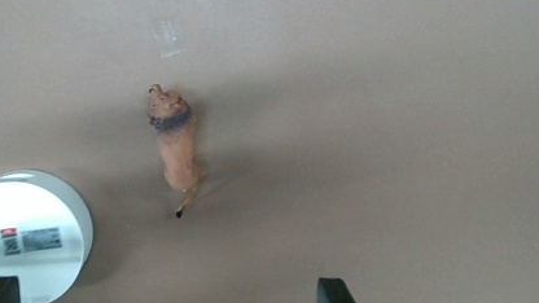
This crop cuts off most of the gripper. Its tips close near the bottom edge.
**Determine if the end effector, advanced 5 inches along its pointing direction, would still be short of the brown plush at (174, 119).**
Yes.

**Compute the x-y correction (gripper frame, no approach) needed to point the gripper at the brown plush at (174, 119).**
0.4 inches left; 1.1 inches up.

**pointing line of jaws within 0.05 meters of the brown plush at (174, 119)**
Yes.

